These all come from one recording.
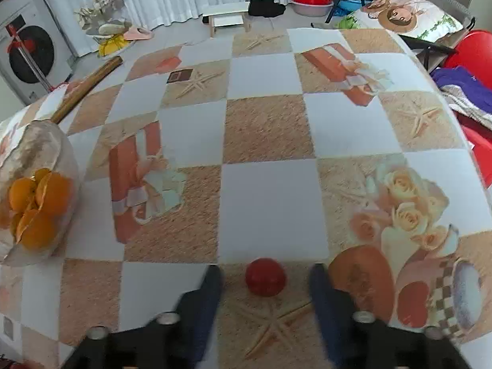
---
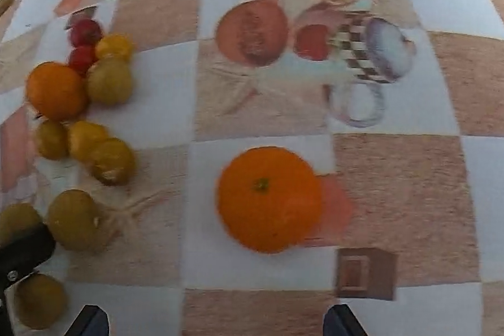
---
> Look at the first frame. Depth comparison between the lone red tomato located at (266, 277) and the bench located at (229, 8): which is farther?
bench
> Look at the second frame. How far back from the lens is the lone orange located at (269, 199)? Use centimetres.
11.4
